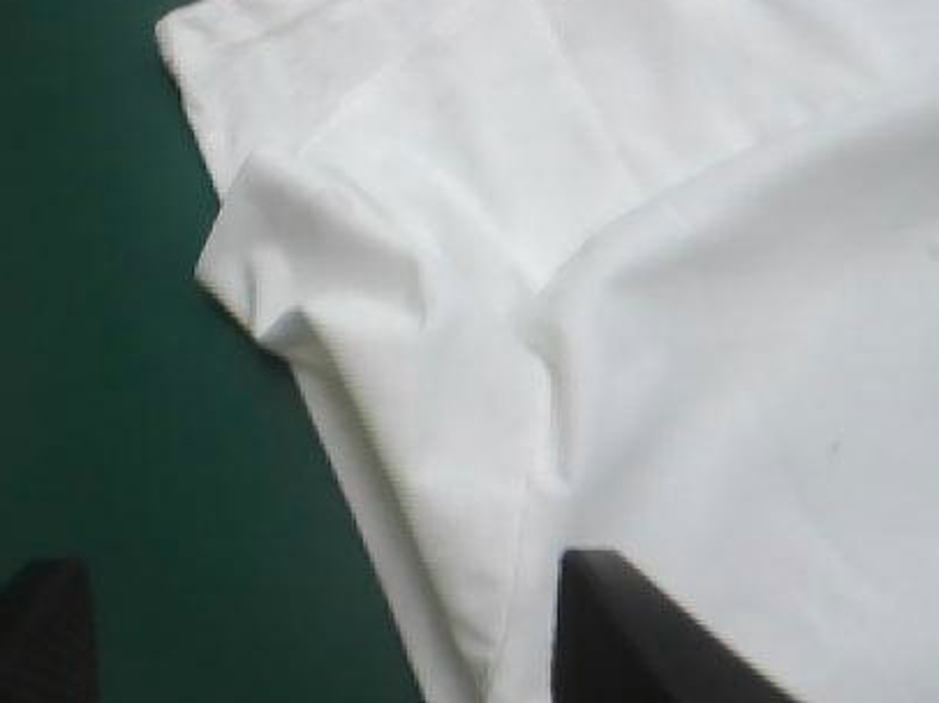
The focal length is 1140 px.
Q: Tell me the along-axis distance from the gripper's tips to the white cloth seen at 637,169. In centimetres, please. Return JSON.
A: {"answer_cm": 28.4}
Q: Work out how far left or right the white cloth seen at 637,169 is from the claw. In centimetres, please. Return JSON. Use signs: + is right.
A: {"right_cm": 11.0}
